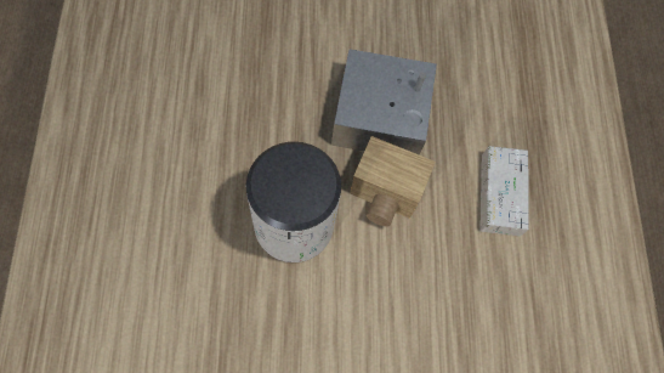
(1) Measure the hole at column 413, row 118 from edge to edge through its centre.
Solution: 1.8 centimetres
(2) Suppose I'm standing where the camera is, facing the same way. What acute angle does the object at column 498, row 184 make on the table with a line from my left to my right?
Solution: 84 deg
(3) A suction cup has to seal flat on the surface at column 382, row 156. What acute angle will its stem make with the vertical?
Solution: 0 deg
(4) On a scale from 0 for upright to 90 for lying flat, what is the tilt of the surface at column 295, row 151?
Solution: 89 deg
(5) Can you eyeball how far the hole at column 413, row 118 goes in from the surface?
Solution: 0.5 centimetres
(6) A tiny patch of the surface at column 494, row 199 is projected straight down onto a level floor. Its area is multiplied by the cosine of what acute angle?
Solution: 2 deg
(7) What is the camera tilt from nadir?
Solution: 21 deg
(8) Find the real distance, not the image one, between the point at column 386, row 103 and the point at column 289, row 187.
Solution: 15.2 centimetres
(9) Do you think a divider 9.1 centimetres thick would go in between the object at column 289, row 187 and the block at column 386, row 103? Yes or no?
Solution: no
